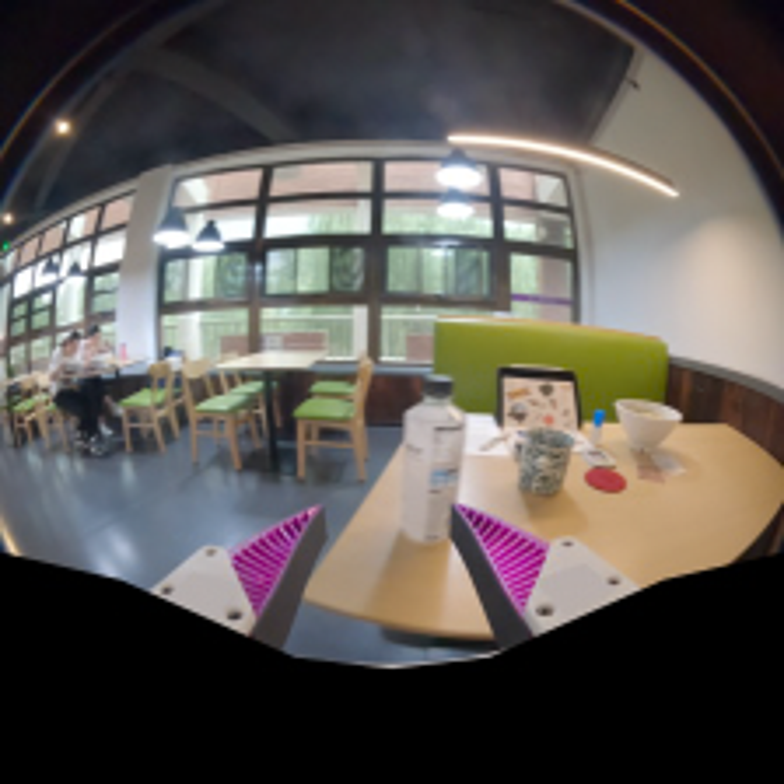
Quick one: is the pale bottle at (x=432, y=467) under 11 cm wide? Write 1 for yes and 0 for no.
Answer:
1
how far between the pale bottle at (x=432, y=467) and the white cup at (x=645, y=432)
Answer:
55.1 cm or so.
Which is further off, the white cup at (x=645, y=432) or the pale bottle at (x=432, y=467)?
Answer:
The white cup, it's more distant.
